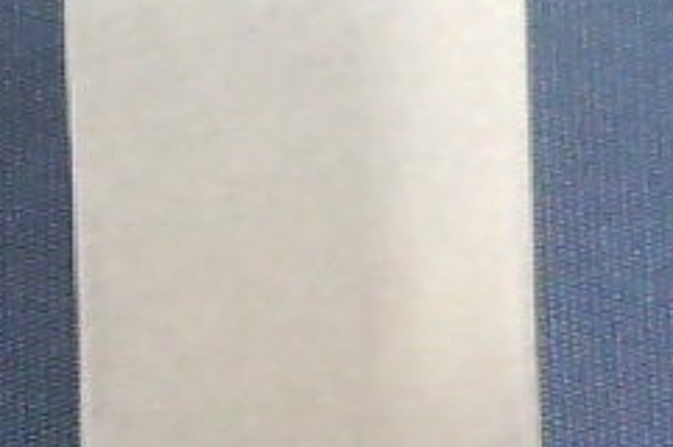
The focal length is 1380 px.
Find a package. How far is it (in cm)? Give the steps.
Position in the image: (311, 356)
Endpoints: (78, 366), (536, 352)
Span in the image = √((536 - 78)² + (366 - 352)²) = 458 px
Actual span ≈ 4.2 cm
Distance from the camera = focal length × actual span / span in the image = 1380 × 4.2 / 458 = 12.7 cm
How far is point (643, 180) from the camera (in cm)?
30.7
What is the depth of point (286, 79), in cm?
13.3
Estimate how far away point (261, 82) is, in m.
0.13
